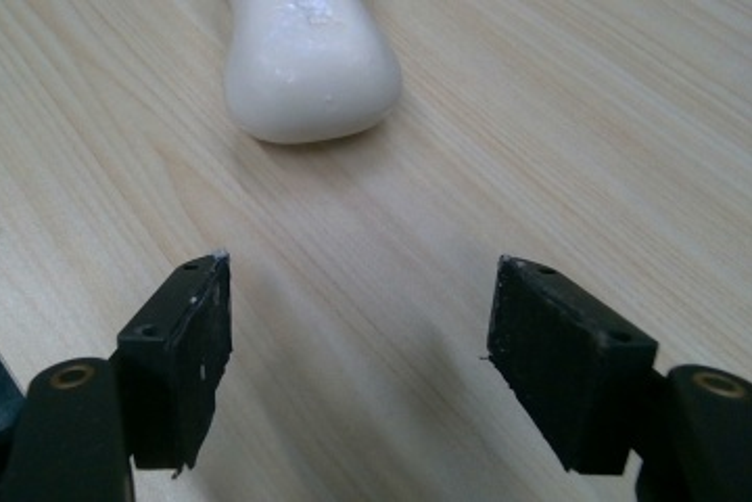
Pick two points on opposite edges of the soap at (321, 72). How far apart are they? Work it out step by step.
Real size ≈ 4.9 cm
Endpoints: (224, 72), (400, 72)
Size in the image = 400 - 224 = 176 px
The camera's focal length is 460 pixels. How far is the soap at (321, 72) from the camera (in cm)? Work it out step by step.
Distance = focal length · real size / size in the image = 460 · 4.9 / 176 = 12.8 cm
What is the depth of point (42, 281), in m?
0.126
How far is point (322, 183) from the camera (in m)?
0.140
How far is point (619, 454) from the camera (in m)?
0.069
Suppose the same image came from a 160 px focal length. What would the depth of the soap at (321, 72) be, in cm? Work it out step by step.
Distance = focal length · real size / size in the image = 160 · 4.9 / 176 = 4.5 cm
